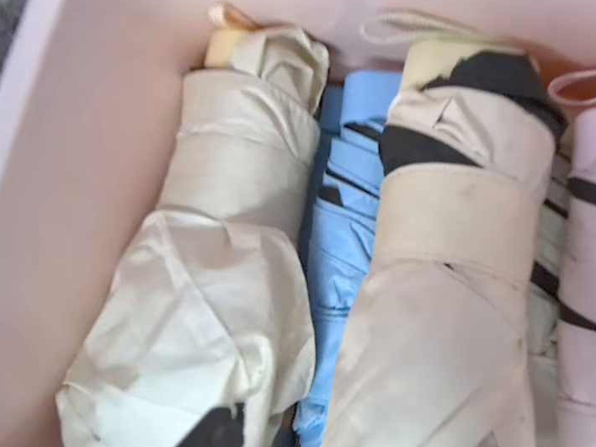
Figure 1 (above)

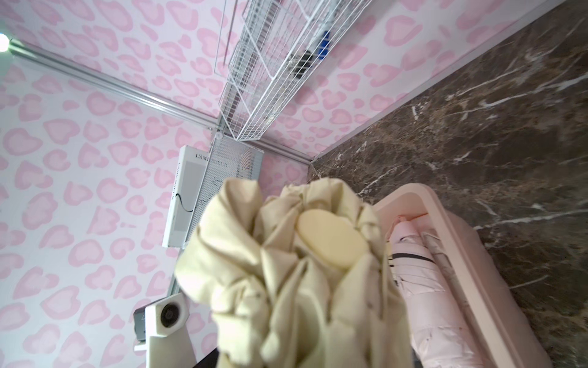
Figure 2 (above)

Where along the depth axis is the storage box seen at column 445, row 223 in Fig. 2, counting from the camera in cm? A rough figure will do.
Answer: About 22 centimeters from the camera.
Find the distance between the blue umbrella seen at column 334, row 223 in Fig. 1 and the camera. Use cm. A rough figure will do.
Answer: About 22 centimeters from the camera.
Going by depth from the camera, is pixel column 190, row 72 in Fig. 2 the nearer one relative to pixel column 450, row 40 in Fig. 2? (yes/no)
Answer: no
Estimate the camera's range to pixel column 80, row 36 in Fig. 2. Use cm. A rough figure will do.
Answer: 53 centimeters from the camera.
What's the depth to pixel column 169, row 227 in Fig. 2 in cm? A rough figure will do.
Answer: The depth is 54 centimeters.
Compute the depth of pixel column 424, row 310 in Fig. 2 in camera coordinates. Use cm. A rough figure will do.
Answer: About 22 centimeters from the camera.
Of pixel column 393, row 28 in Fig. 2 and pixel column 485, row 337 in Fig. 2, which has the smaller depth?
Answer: Closer: pixel column 485, row 337 in Fig. 2
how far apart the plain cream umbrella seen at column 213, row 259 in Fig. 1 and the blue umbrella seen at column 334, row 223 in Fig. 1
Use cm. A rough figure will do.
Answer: Just about 4 centimeters.
